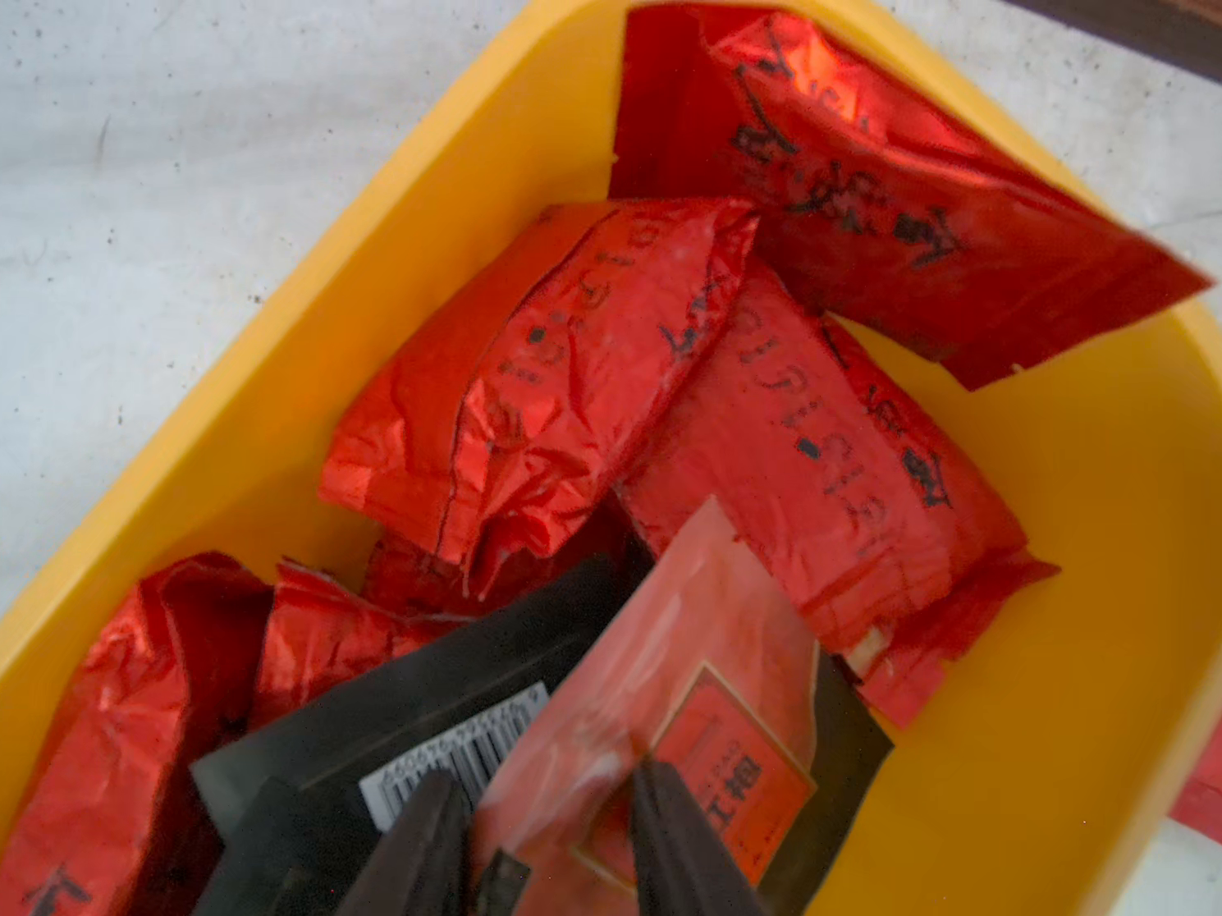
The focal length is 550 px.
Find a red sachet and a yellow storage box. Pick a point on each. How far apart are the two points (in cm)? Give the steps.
Red sachet: at (917, 237), depth ≈ 10.7 cm
Yellow storage box: at (1032, 777), depth ≈ 10.4 cm
Difference in the image plane ≈ 9.8 cm
Depth difference = 10.7 - 10.4 = 0.3 cm
Distance = √(difference in the image plane² + depth difference²) = √(9.8² + 0.3²) = 9.8 cm
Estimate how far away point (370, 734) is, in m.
0.09
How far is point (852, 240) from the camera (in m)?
0.11
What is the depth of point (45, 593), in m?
0.08
